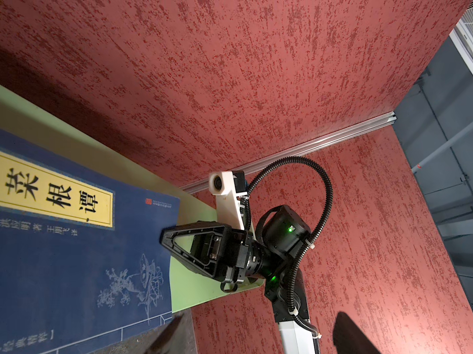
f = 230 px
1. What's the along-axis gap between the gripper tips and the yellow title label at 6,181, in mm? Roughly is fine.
64 millimetres
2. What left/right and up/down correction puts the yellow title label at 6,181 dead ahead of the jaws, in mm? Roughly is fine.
left 155 millimetres, then up 34 millimetres
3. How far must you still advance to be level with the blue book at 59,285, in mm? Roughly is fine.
51 millimetres
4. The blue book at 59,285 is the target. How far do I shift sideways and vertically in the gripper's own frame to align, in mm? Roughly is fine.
left 139 millimetres, then down 33 millimetres
